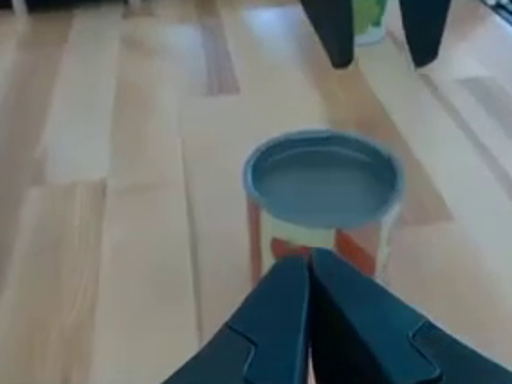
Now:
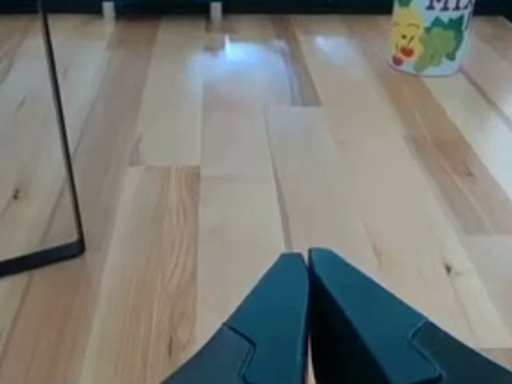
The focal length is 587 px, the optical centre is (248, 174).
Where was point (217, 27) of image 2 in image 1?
[135, 12]
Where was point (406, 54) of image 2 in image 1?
hidden
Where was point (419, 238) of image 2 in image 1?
hidden
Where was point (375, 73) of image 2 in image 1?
[300, 47]
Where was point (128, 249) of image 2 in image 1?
[25, 287]
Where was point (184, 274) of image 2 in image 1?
[82, 310]
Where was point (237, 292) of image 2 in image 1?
[137, 325]
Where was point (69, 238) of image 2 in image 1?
out of view
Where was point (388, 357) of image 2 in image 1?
on the gripper
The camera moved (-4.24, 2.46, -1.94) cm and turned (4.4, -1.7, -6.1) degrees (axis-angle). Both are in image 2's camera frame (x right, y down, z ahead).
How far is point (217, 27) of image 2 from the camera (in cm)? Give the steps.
Same point in image 1: (135, 12)
Lens distortion: small
With the camera's turn undone = (135, 12) rotated by (-4.4, 1.7, 6.1) degrees = (170, 50)
Shift in x = 170 - 217 = -47 px
Pixels from centre = 170 - 248 = -78 px
Depth = (focal length * move right - pixels from centre * move ahead) / shift = (587 * (-4.24) - (-78) * (-1.94)) / (-47) = (-2488.88 - 151.32) / (-47) = -2640.2 / (-47) = 56.2 cm
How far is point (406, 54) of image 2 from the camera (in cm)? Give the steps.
Same point in image 1: hidden, so can't triangulate
Estimated depth ~ 47.3 cm
